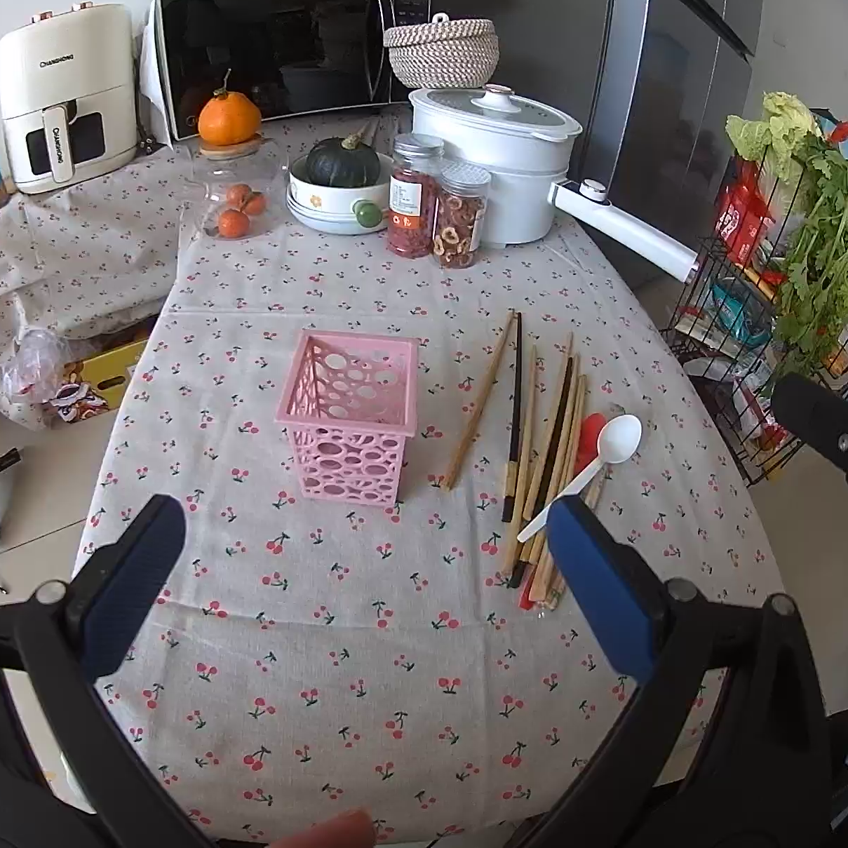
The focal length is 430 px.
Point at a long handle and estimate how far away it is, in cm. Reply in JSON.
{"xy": [591, 469], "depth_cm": 29.9}
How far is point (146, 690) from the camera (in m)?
0.195
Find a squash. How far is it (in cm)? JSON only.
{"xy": [229, 118], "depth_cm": 43.7}
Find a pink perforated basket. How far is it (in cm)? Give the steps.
Location: (349, 393)
Opposite edges: (338, 500), (355, 333)
Apparent size = sqrt((355 - 338)^2 + (500 - 333)^2) = 168 px
Real size: about 11.7 cm
Depth = focal length * real size / apparent size = 430 * 11.7 / 168 = 29.9 cm
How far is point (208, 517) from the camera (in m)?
0.290
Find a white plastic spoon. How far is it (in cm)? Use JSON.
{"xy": [618, 440], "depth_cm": 31.8}
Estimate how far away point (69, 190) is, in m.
0.509
